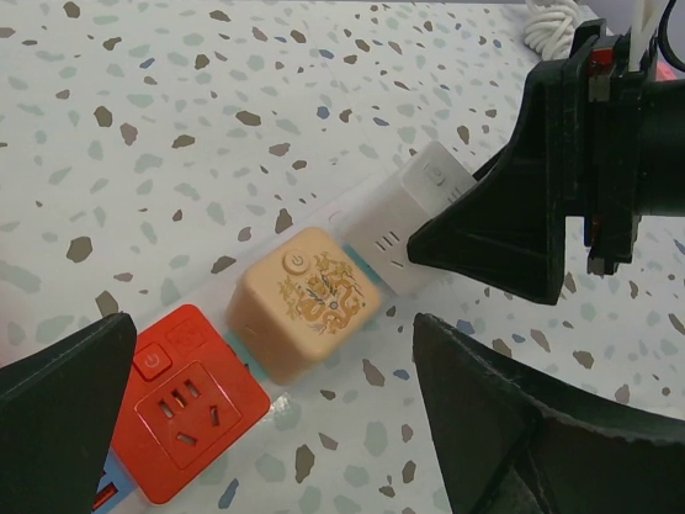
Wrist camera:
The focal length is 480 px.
Operator: For a narrow frame that holds only half the photo, left or right, which half should go in so the red cube socket is excluded?
A: right B: left
Robot: A
Operator: If this photo were printed on thin paper and held up to a light, would the beige cube at [303, 298] look to the right or left of the red cube socket when seen from the front?
A: left B: right
Robot: B
Operator: An arrow drawn on the photo from the beige cube at [303, 298] to the white socket adapter points which way horizontally, left or right?
A: right B: left
Robot: A
